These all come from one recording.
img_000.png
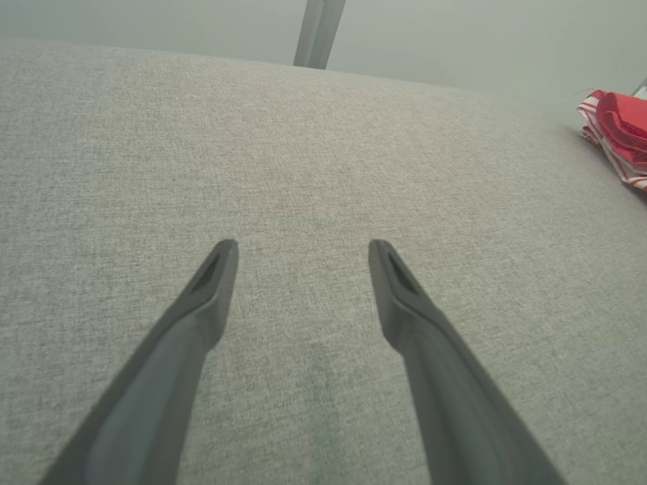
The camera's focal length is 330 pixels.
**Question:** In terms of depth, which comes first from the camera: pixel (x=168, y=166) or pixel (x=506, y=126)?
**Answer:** pixel (x=168, y=166)

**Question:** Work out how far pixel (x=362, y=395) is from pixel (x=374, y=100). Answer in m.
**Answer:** approximately 0.274 m

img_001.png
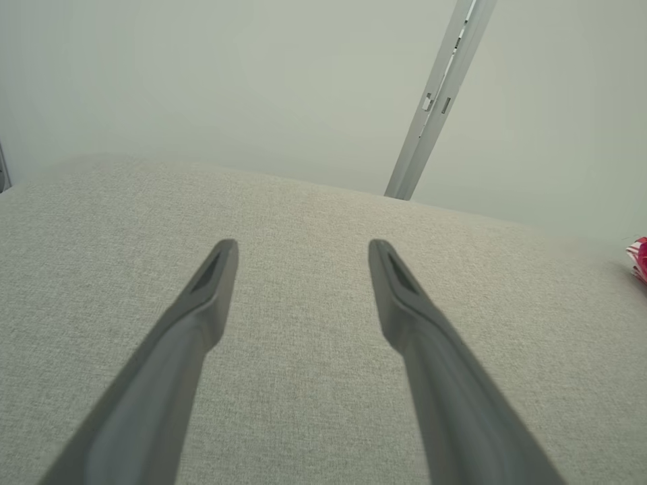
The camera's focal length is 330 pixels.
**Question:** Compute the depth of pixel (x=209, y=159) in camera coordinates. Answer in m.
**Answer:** approximately 0.759 m

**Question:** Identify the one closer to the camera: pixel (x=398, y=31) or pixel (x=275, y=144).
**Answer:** pixel (x=398, y=31)

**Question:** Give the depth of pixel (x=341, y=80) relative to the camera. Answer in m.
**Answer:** approximately 0.691 m

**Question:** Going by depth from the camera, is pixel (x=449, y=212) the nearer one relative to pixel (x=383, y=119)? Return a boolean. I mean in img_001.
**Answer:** true

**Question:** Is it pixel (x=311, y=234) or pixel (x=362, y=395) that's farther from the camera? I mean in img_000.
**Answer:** pixel (x=311, y=234)

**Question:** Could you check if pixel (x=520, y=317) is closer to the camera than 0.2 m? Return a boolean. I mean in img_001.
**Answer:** false

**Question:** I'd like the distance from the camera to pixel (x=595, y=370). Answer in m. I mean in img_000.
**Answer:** approximately 0.185 m

